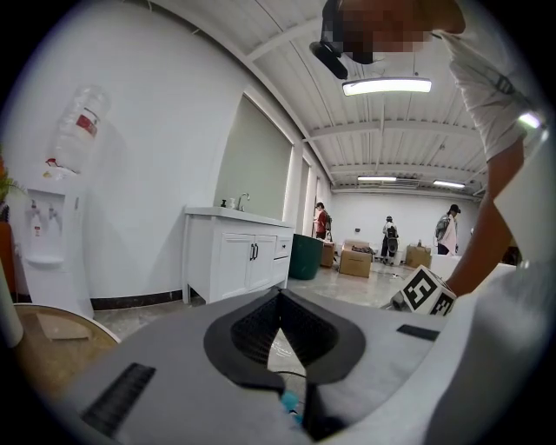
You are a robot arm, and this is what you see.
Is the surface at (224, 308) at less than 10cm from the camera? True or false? True
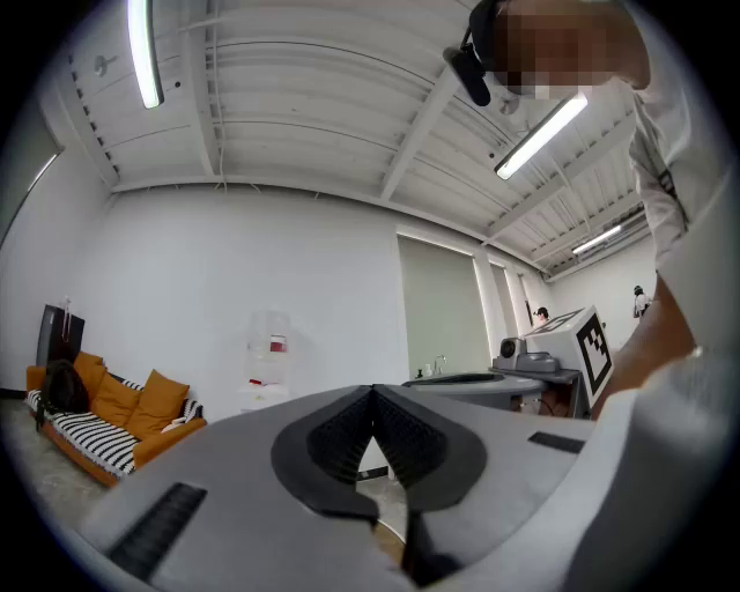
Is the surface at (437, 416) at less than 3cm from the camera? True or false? False
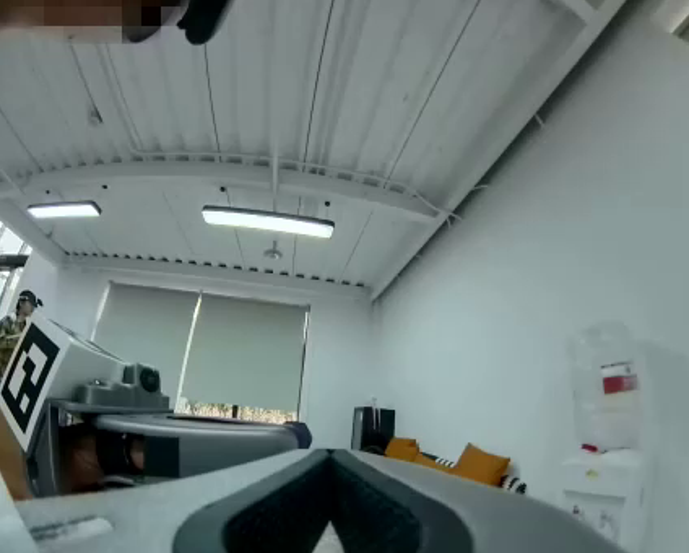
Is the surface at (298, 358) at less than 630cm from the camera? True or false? True
